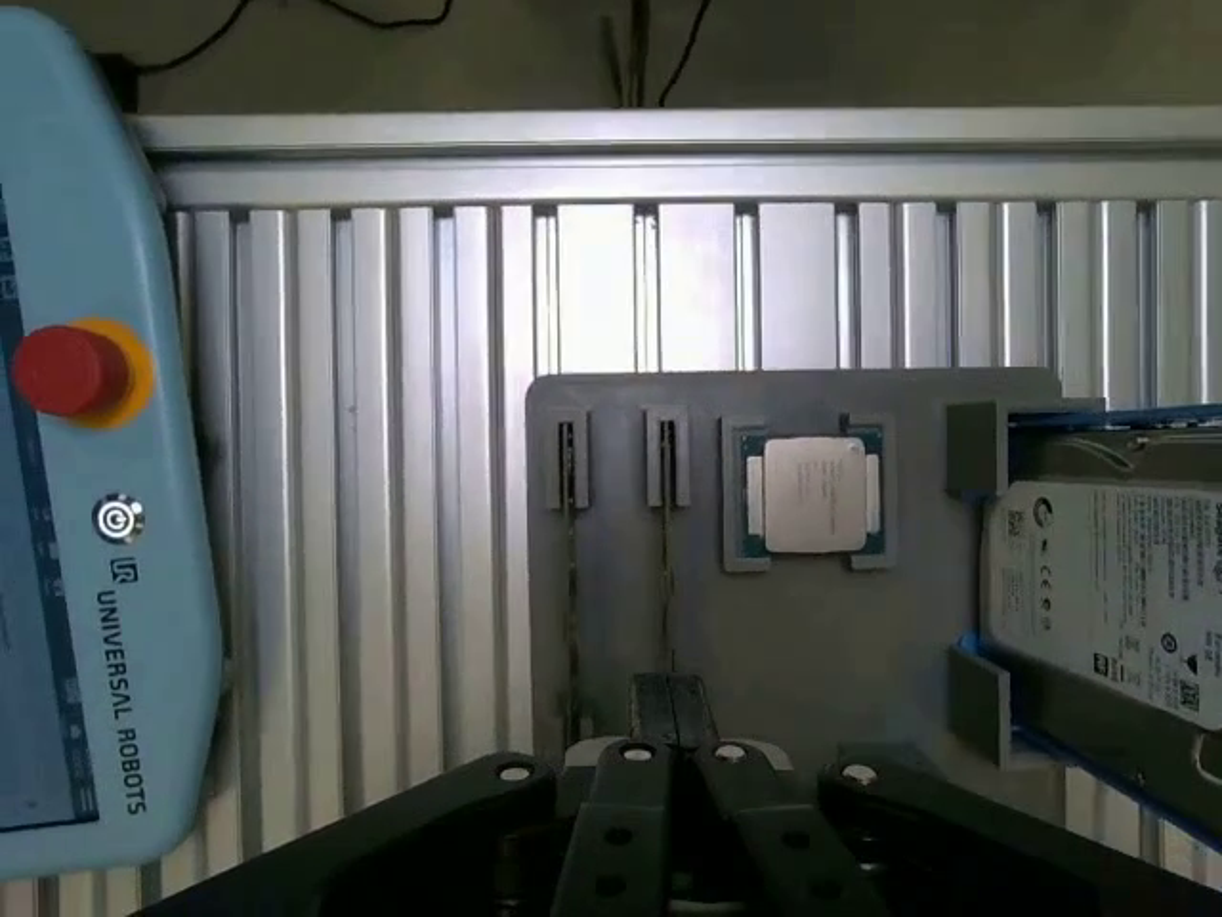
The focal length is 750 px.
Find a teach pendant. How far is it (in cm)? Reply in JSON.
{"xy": [86, 575], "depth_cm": 25.7}
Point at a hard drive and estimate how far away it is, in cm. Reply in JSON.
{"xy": [1117, 595], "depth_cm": 21.0}
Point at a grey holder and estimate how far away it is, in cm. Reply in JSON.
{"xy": [764, 652], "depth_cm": 28.9}
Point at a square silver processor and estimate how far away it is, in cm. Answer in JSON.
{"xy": [812, 493], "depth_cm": 27.5}
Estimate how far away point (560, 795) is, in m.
0.104
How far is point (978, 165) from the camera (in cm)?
29.9
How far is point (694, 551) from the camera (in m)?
0.288
